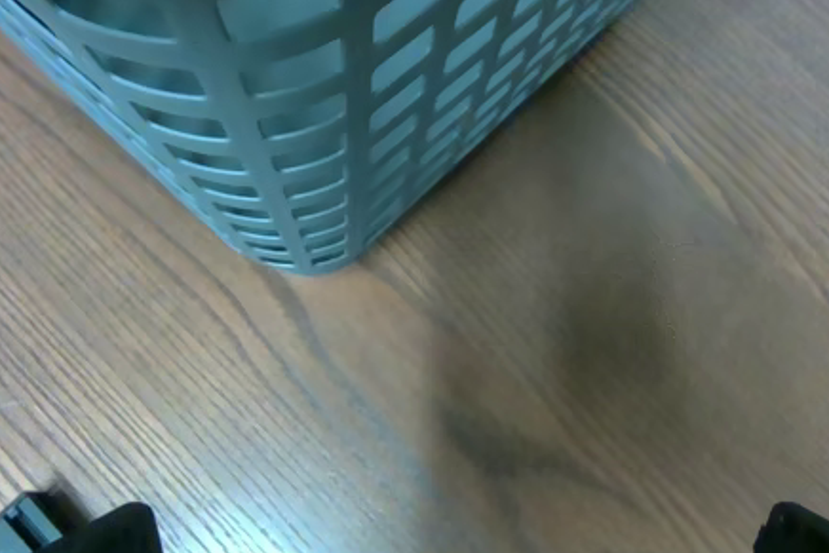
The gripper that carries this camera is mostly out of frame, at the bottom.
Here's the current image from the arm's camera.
how far to the basket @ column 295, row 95 from the fingertips
Answer in mm. Answer: I estimate 118mm.
